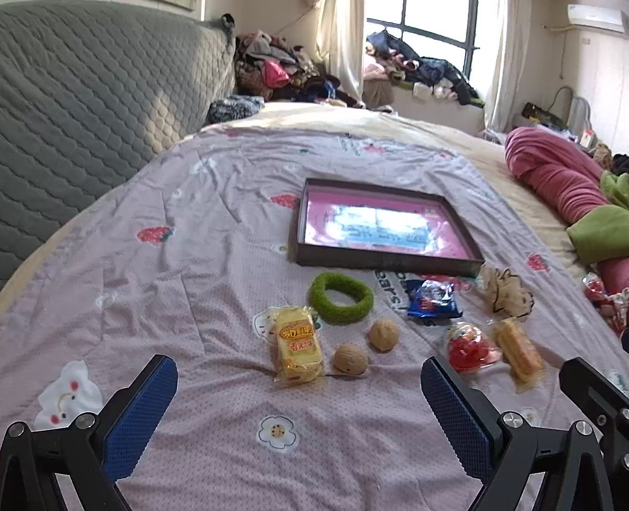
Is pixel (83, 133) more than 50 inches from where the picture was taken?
No
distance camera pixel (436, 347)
0.304 meters
